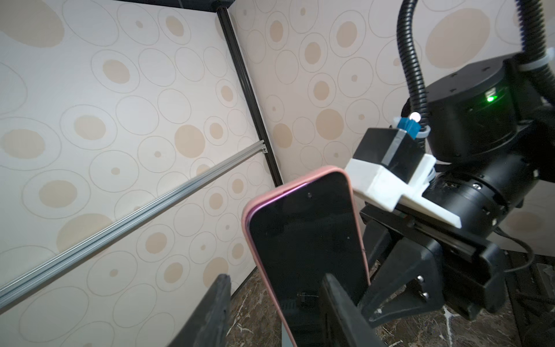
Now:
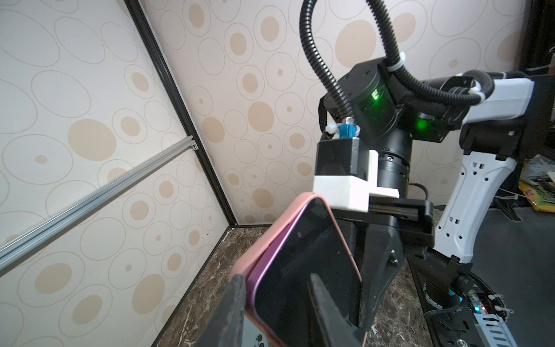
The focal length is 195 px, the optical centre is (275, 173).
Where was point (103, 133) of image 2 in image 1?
[197, 135]
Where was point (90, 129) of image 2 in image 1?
[189, 133]
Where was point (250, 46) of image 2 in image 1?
[324, 54]
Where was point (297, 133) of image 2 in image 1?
hidden
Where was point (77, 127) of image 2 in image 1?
[180, 131]
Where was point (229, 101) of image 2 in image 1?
[299, 109]
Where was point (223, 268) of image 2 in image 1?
hidden
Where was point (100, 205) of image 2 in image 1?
[189, 193]
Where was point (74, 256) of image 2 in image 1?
[169, 229]
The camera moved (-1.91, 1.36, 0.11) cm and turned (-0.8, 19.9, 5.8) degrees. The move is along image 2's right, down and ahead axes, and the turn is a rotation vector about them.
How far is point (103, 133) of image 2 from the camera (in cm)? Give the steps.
In image 1: (197, 135)
Lens distortion: small
Corrected for the turn = (197, 135) rotated by (0.8, -19.9, -5.8) degrees = (96, 136)
Parallax in x = 96 - 103 = -7 px, too small to triangulate
Depth by eye: about 55.4 cm
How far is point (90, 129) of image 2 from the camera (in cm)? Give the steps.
In image 1: (189, 133)
Lens distortion: small
Corrected for the turn = (189, 133) rotated by (0.8, -19.9, -5.8) degrees = (83, 134)
Parallax in x = 83 - 90 = -7 px, too small to triangulate
Depth by eye: about 52.9 cm
